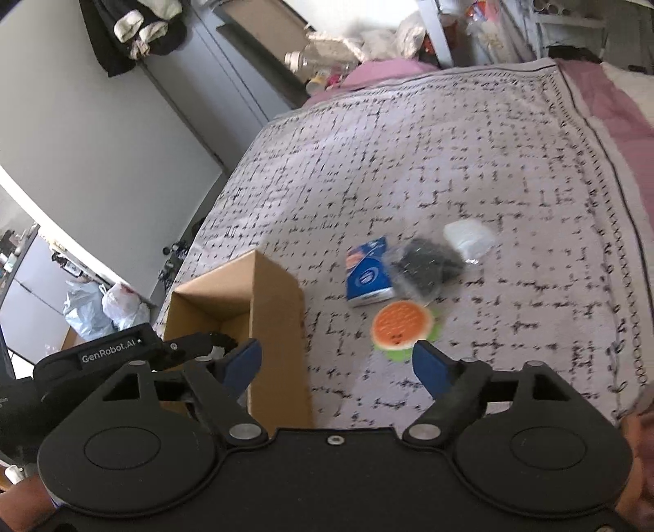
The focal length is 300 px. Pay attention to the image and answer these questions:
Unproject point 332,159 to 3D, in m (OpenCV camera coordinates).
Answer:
(-0.007, -0.194, 0.515)

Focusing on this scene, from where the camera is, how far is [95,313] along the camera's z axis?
113.9 centimetres

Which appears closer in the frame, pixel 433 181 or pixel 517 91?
pixel 433 181

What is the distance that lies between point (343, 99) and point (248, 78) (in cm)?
82.0

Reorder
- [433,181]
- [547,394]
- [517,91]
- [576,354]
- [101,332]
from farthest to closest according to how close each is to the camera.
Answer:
[101,332]
[517,91]
[433,181]
[576,354]
[547,394]

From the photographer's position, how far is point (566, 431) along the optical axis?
4.5cm

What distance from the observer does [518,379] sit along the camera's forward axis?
0.240ft

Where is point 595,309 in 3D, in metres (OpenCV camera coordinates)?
(0.239, 0.036, 0.204)

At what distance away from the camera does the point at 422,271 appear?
0.887 ft

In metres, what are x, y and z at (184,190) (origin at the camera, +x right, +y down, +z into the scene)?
(-0.822, -0.429, 1.479)

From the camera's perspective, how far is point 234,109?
4.316ft

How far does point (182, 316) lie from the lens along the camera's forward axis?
35.4cm

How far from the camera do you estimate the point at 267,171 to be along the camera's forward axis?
589mm

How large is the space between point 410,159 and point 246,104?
120.8 cm

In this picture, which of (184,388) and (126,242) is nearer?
(184,388)

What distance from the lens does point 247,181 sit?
604mm

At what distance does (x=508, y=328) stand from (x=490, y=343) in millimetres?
22

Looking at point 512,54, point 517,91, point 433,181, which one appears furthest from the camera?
point 512,54

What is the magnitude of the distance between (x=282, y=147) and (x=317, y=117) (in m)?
0.107

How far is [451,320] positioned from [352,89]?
0.643 metres

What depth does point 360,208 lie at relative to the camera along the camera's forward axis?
402 mm

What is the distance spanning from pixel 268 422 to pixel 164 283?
4.097 ft

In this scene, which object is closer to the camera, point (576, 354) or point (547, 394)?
point (547, 394)
